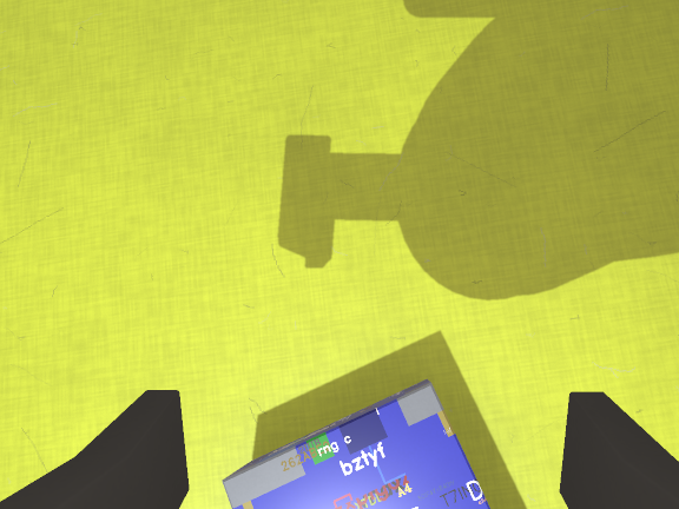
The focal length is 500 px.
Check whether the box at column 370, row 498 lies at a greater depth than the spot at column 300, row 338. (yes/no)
no
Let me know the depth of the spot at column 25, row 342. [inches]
9.4 in
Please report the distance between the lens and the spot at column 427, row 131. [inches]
9.2 in
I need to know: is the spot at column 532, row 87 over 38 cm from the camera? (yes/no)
no
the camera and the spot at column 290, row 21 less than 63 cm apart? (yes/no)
yes
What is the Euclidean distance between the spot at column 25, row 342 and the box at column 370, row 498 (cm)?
17.5 cm
